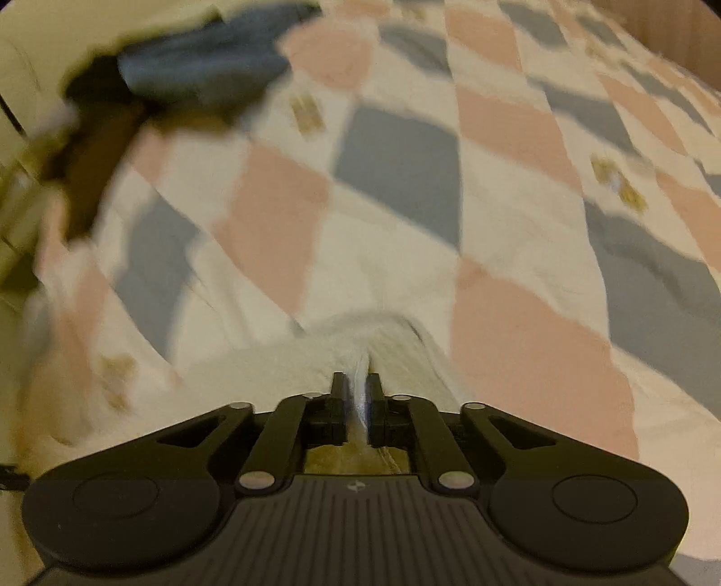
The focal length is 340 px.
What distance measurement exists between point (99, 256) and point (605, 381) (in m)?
0.529

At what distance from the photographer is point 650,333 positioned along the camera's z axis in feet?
0.580

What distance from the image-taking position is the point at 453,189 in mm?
279

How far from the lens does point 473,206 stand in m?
0.268

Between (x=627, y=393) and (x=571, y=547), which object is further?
(x=627, y=393)

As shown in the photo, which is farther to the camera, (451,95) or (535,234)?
(451,95)

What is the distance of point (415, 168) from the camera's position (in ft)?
0.970

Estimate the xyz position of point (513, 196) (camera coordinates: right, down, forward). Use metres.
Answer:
(0.134, -0.096, 0.265)

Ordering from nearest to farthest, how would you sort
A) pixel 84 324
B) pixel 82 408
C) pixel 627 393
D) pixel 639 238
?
pixel 627 393, pixel 639 238, pixel 82 408, pixel 84 324

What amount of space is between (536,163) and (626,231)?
0.358 ft

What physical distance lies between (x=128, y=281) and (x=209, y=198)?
0.415ft

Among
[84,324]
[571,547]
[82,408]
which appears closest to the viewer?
[571,547]

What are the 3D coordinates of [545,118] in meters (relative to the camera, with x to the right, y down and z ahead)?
(0.214, -0.217, 0.304)

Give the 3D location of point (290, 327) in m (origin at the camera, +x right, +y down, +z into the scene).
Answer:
(-0.053, 0.015, 0.253)

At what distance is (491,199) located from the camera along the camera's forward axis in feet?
0.878

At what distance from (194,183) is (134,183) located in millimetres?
116

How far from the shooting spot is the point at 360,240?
0.905ft

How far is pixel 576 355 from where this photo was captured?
0.189 metres

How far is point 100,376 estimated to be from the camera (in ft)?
0.841

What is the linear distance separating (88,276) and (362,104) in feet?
1.332

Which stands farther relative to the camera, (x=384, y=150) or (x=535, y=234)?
(x=384, y=150)

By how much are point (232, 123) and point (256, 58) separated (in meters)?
0.093

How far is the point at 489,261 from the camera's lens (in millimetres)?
246
